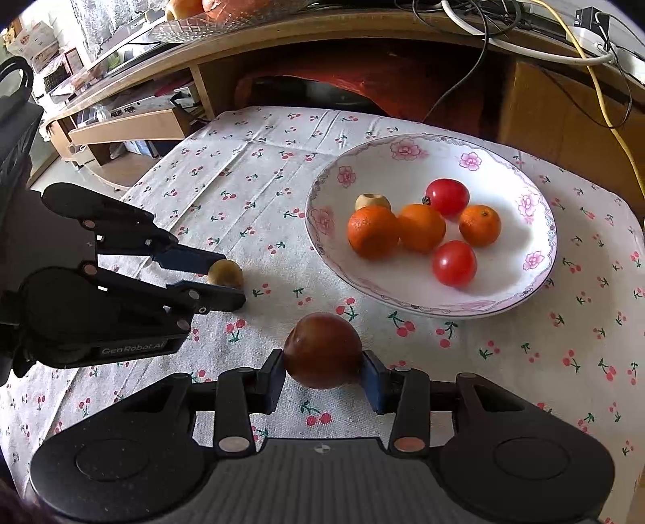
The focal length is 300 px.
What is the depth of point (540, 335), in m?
0.155
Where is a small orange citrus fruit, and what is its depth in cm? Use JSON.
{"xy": [480, 224], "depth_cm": 17.9}
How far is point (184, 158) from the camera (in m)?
0.332
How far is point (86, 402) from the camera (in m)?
0.170
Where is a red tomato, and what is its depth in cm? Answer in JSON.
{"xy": [453, 260], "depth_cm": 16.5}
